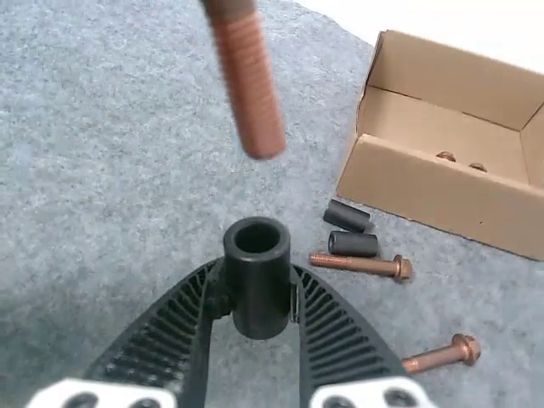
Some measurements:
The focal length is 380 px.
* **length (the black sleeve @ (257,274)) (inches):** 1.6
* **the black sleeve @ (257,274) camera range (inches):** 4.3
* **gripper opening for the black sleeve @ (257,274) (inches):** 0.8
